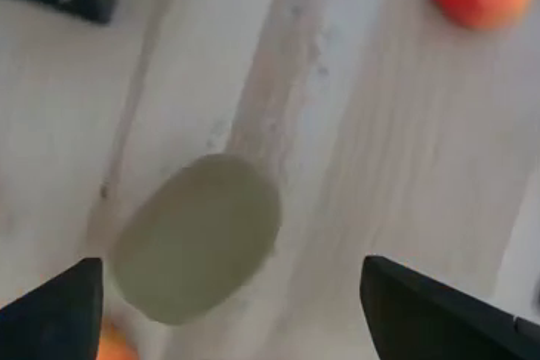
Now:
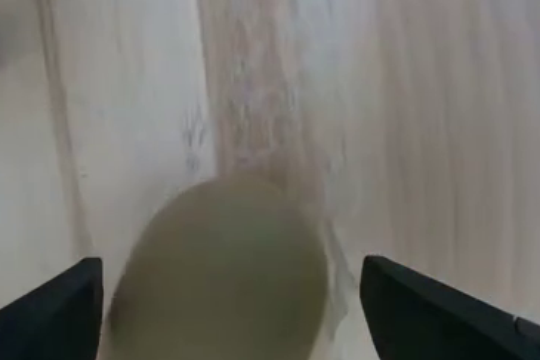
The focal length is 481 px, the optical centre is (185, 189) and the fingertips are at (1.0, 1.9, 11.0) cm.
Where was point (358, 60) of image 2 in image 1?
[326, 129]
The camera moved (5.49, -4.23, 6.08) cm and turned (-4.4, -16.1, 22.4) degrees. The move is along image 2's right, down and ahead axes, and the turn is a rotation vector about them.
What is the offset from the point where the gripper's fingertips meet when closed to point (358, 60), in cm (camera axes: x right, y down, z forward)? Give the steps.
Same point in image 1: (326, 129)
Lens distortion: small
Corrected for the turn = (326, 129) rotated by (4.4, 16.1, -22.4) degrees = (442, -4)
Disparity in x = 442 - 358 = 84 px
Pixels from centre = 442 - 185 = 257 px
Depth = (focal length * move right - pixels from centre * move ahead) / disparity = (481 * 5.49 - 257 * 6.08) / 84 = (2640.69 - 1562.56) / 84 = 1078.13 / 84 = 12.8 cm
Right of the camera = (x - centre x) * depth / focal length = (358 - 185) * 12.8 / 481 = 4.6 cm
Down from the camera = (y - centre y) * depth / focal length = (60 - 189) * 12.8 / 481 = -3.4 cm
Offset = (right, down, depth) - fingertips = (4.6, -3.4, 12.8) - (1.0, 1.9, 11.0) = (3.6, -5.3, 1.8) cm
Between the fingers? no
